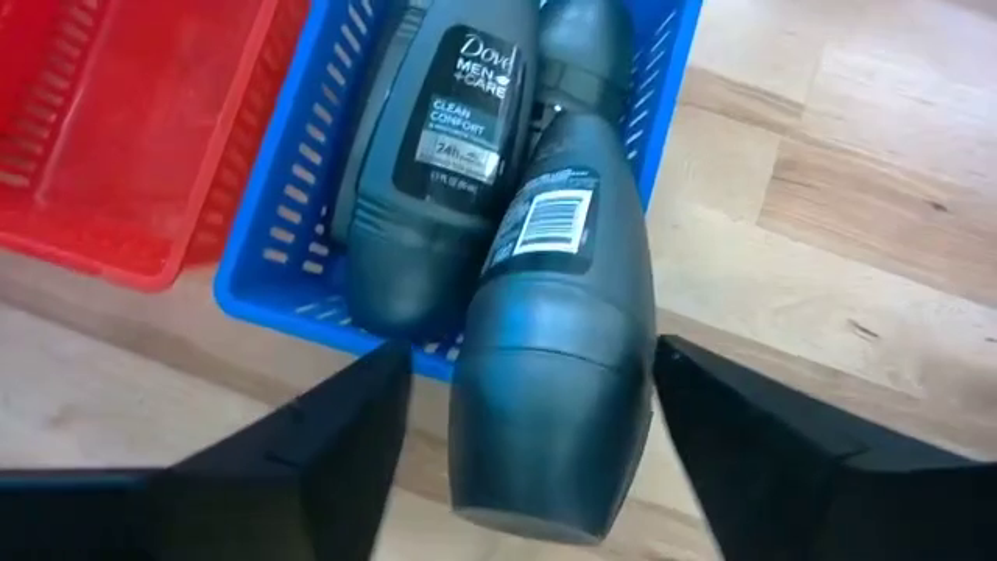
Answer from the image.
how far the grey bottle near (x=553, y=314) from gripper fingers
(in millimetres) Approx. 20 mm
